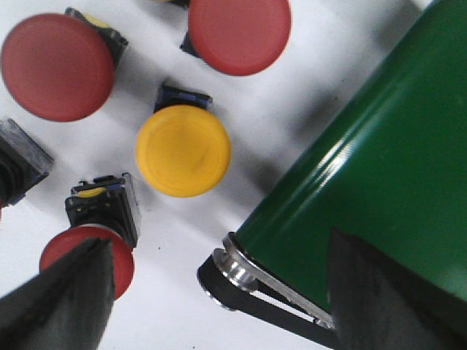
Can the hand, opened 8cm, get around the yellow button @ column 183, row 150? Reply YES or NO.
YES

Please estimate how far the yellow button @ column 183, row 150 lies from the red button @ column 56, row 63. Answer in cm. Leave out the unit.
5.5

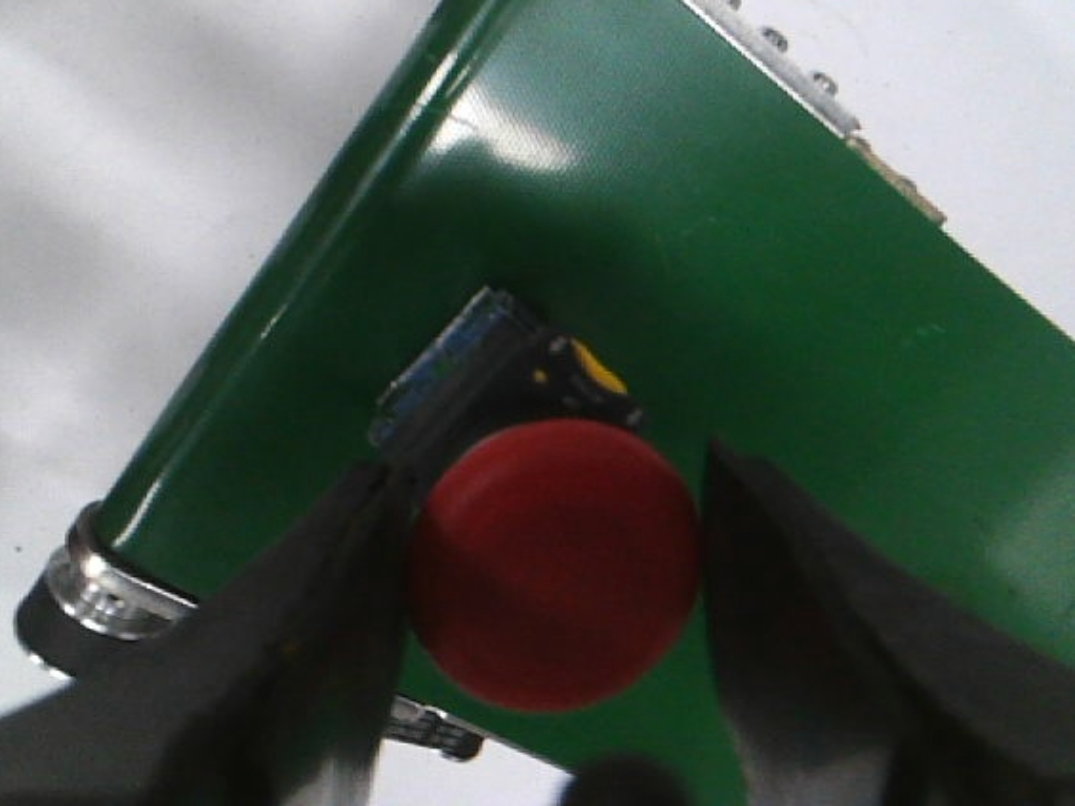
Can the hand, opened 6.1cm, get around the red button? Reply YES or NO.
YES

